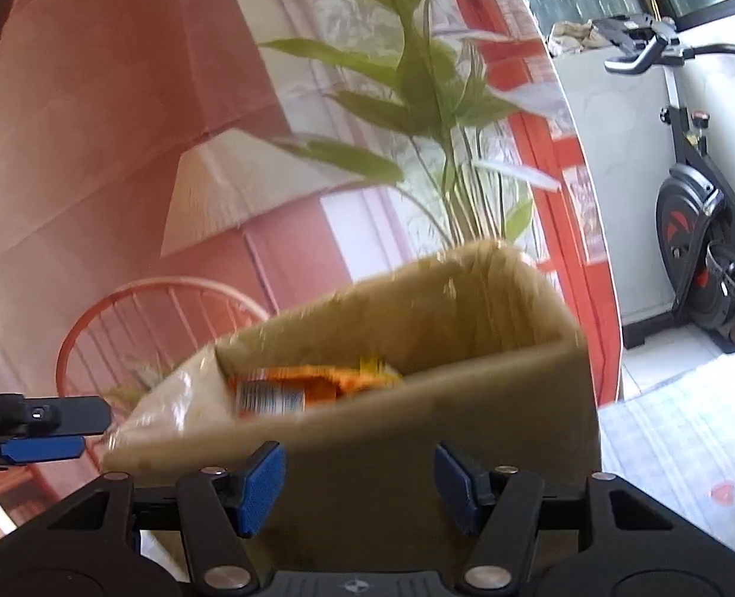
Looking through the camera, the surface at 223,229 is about 55.0 cm away.
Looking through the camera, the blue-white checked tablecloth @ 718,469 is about 27.5 cm away.
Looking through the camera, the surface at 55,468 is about 59.6 cm away.
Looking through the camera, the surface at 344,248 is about 57.6 cm away.
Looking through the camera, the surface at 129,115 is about 49.5 cm away.
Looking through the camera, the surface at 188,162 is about 52.2 cm away.
